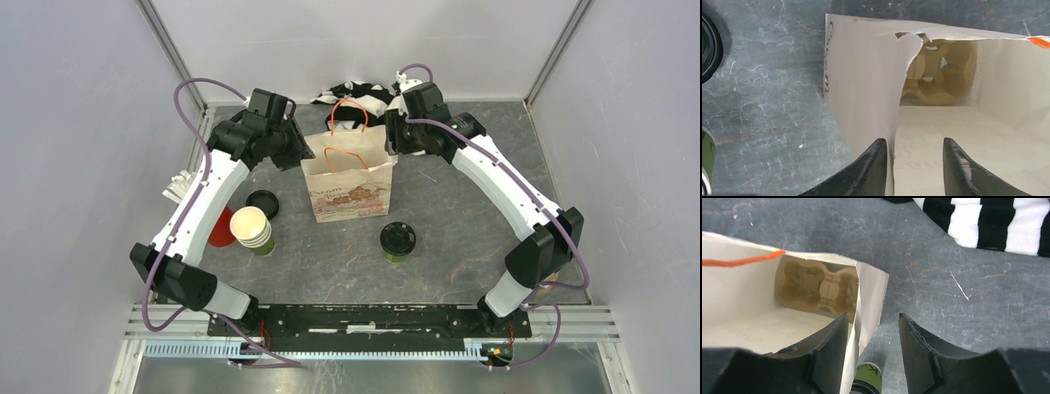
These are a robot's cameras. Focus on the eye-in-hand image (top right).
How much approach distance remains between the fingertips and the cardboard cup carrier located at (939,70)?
I'd say 22.3 centimetres.
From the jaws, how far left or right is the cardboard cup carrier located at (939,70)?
Should be 3.6 centimetres right.
